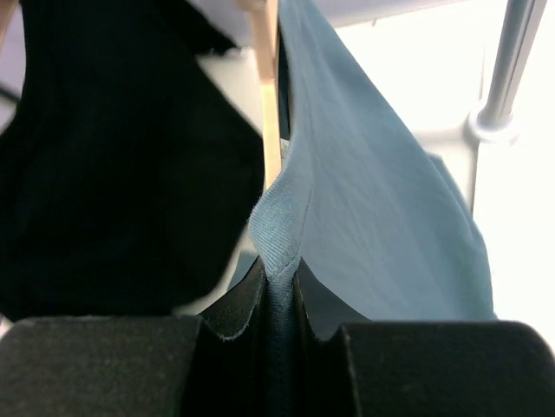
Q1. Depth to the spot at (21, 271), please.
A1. Roughly 25.6 cm from the viewpoint.

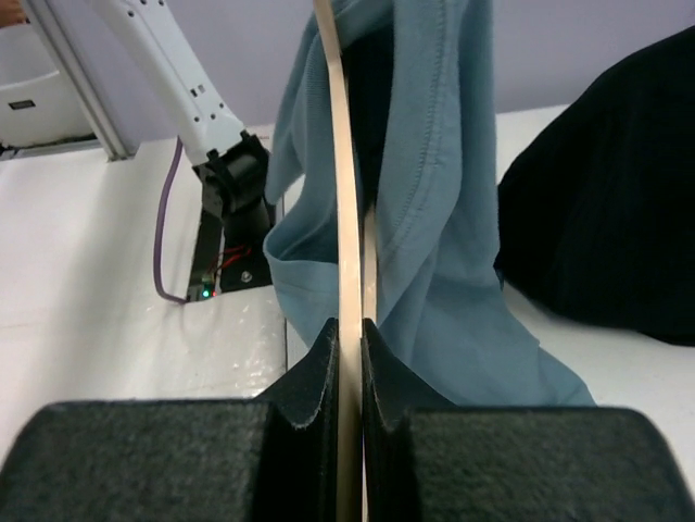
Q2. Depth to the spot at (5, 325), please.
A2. Roughly 52.7 cm from the viewpoint.

